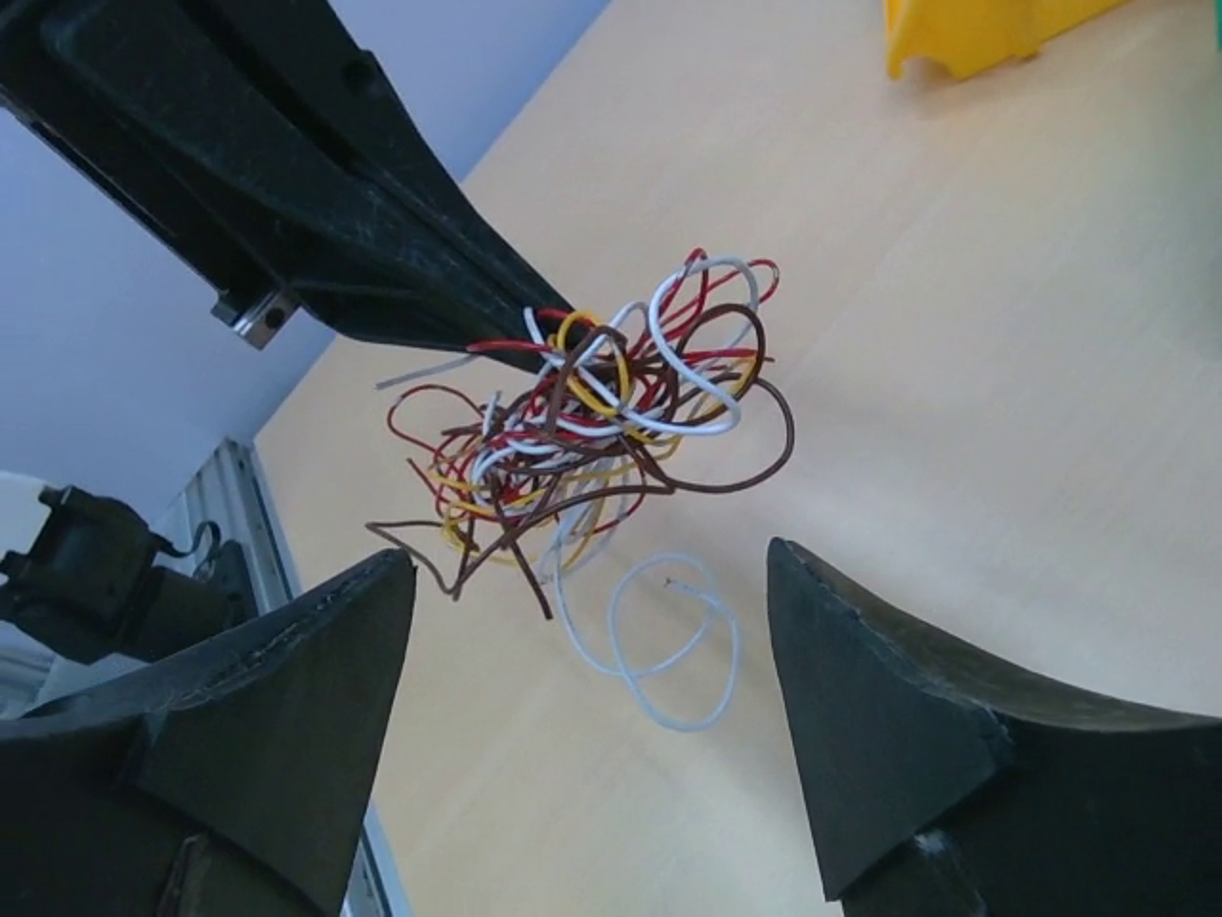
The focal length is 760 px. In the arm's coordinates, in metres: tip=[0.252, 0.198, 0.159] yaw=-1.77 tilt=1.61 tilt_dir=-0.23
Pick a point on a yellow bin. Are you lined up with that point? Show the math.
Yellow bin: at (969, 37)
Going straight down, the gripper lands at: (860, 773)
Gap right in the picture: about 0.139 m
Gap up in the picture: about 0.286 m
Picture right, in the arm's axes = (cos(yaw), sin(yaw)) = (cos(-1.77), sin(-1.77)) = (-0.198, -0.980)
Picture up, in the arm's axes = (-sin(yaw), cos(yaw)) = (0.980, -0.198)
Move = gap right * picture right + gap up * picture up = 0.139 * (-0.198, -0.980) + 0.286 * (0.980, -0.198) = (0.253, -0.193) m
Goal = tip + move = (0.252, 0.198) + (0.253, -0.193) = (0.505, 0.005) m
Length of the move = sqrt(0.253^2 + (-0.193)^2) = 0.318 m
Lined up (within 0.02 m)? 0.318 >= 0.02, so no
